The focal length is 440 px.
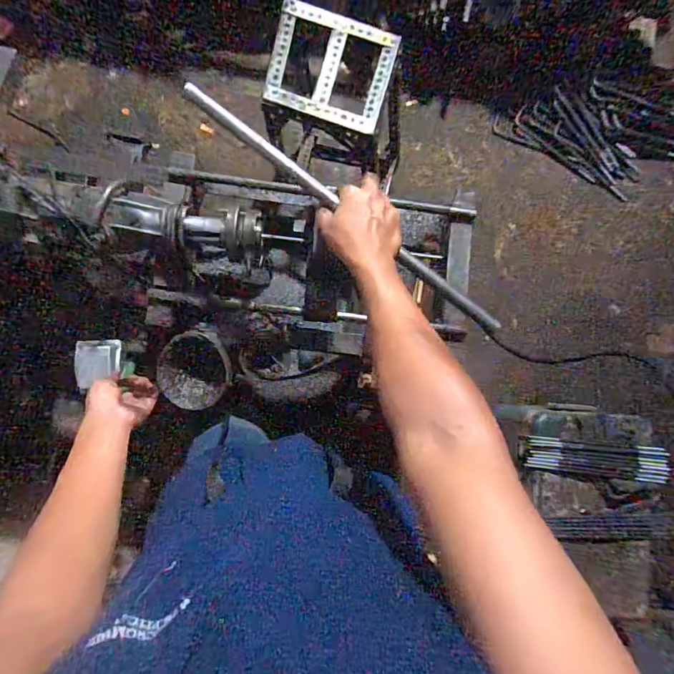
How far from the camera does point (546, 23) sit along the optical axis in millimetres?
1381

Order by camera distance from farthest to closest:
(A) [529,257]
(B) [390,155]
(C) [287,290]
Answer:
(A) [529,257]
(B) [390,155]
(C) [287,290]

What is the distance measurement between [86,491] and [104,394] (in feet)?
0.465

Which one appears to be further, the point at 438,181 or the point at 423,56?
the point at 438,181

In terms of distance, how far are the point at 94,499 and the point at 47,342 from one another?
0.419m

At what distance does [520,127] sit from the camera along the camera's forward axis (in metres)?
1.564

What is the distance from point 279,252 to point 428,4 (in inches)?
43.96

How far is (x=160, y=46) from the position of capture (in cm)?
148.1

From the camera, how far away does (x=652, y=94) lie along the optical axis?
1.508 m

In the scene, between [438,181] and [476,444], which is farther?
[438,181]

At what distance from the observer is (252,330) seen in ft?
2.522

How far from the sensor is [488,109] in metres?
1.511

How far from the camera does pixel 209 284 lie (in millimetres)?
744

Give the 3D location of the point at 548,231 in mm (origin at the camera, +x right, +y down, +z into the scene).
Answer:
(774, -386, 1607)

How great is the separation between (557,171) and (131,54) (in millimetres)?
1547

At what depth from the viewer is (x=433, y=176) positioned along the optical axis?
5.349 ft

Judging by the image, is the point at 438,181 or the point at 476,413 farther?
the point at 438,181

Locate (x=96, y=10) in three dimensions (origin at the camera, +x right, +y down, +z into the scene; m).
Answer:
(-0.777, -1.055, 1.418)

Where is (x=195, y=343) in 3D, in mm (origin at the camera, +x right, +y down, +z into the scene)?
(-243, 10, 756)

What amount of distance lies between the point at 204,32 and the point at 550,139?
4.117 feet

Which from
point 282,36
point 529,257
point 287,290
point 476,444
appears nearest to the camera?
point 476,444

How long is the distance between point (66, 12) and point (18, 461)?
1.428m

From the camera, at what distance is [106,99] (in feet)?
4.855
